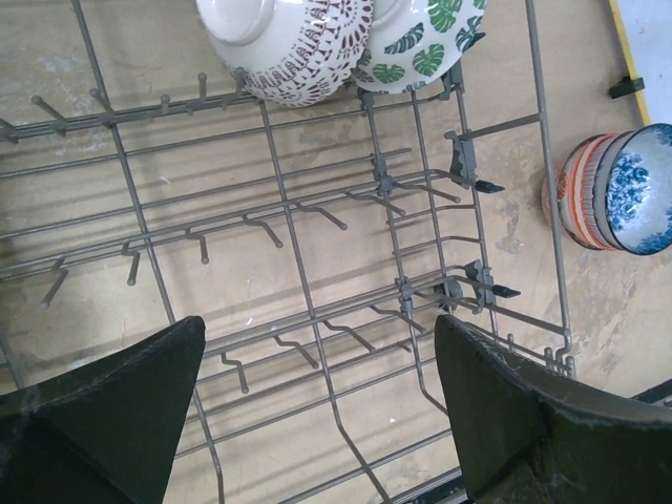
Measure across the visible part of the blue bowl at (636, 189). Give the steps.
Physical size ≈ 11.1 cm
Edges: (638, 131), (638, 254)
Size in pixels = 254 − 131 = 123 px
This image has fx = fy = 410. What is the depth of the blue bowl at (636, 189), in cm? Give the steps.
Distance from the camera = focal length × physical size ÷ size in pixels = 410 × 11.1 ÷ 123 = 37.0 cm
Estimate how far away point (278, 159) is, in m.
0.363
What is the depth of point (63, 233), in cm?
31.6
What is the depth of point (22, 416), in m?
0.065
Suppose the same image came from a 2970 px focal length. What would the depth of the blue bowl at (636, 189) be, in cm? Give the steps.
Distance from the camera = focal length × physical size ÷ size in pixels = 2970 × 11.1 ÷ 123 = 268.0 cm
